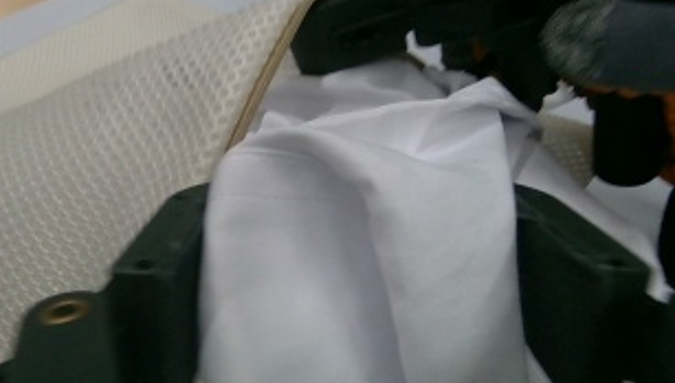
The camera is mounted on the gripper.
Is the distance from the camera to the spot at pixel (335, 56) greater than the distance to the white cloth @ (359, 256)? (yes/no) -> Yes
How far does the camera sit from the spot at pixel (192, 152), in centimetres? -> It's about 14 cm away.
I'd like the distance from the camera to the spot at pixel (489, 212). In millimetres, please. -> The camera is 93 mm from the spot at pixel (489, 212).
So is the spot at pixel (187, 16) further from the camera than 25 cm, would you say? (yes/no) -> Yes
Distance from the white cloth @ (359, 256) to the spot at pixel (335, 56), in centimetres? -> roughly 9 cm
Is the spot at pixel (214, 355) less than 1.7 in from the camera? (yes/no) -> No
